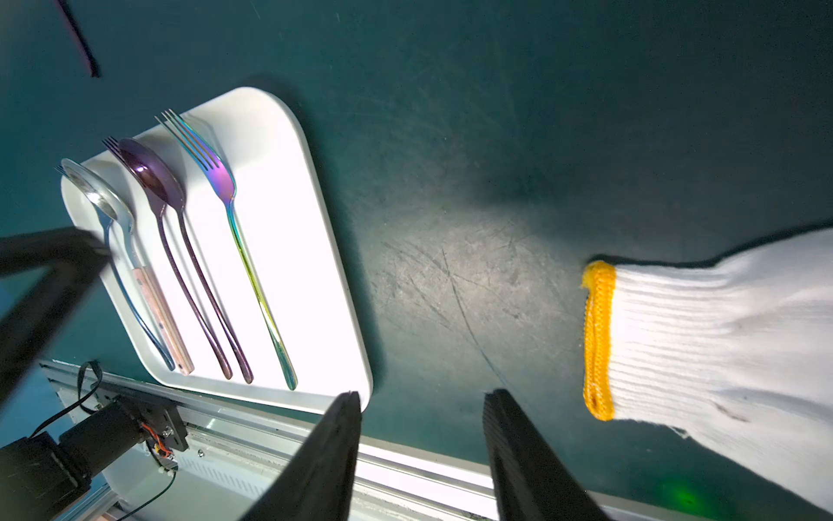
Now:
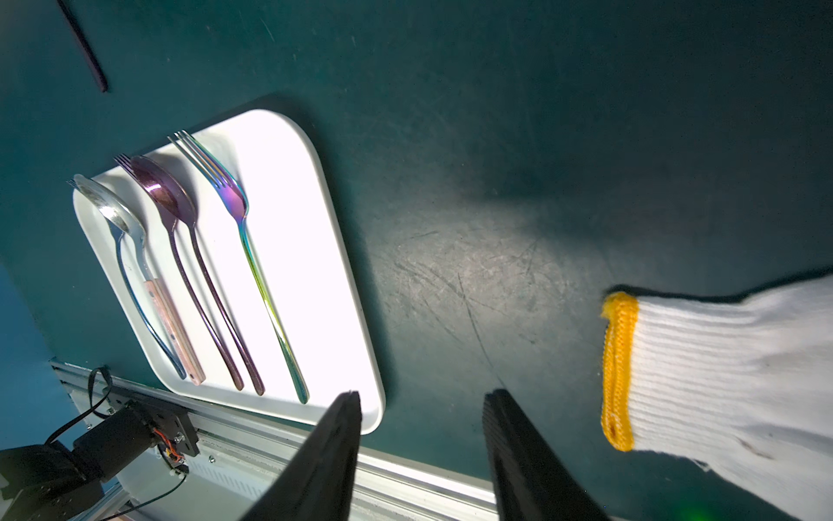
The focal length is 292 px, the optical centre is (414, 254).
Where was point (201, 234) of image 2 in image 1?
[189, 218]
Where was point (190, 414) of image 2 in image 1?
[180, 408]
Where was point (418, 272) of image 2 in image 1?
[404, 250]
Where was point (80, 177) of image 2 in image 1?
[68, 162]
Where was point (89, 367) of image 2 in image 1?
[78, 362]
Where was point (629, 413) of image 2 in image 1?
[610, 382]
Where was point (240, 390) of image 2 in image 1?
[228, 379]
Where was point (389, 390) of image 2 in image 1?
[376, 372]
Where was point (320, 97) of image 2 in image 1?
[306, 75]
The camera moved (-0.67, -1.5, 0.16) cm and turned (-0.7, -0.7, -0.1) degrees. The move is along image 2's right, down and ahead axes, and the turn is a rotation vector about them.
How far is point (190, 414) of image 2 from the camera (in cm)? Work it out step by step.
Same point in image 1: (180, 408)
Lens distortion: small, but non-square pixels can throw off triangulation
Estimated depth ≈ 35.8 cm
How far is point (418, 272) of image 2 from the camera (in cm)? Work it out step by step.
Same point in image 1: (404, 250)
Lens distortion: small
Without the rotation = (404, 250) rotated by (0.7, 0.7, 0.1) degrees = (408, 246)
Disparity in y = 246 - 272 = -26 px
Pixels from centre = 246 - 254 = -8 px
Depth = (focal length × move down - pixels from centre × move ahead) / disparity = (292 × (-1.5) - (-8) × 0.16) / (-26) = (-438 - (-1.28)) / (-26) = -436.72 / (-26) = 16.8 cm
